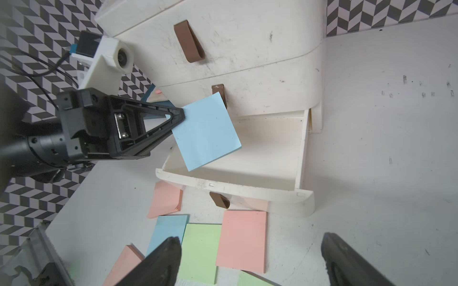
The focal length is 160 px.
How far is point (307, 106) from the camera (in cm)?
22.6
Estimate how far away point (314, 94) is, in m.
0.210
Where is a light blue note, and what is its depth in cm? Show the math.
Pixel: (205, 135)
Edges: (191, 103), (215, 159)
Size in the image = √((215 − 191)² + (159 − 103)²) = 61 px
Actual size ≈ 7.9 cm
Distance = focal length × actual size ÷ size in the image = 160 × 7.9 ÷ 61 = 20.7 cm
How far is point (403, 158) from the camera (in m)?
0.218
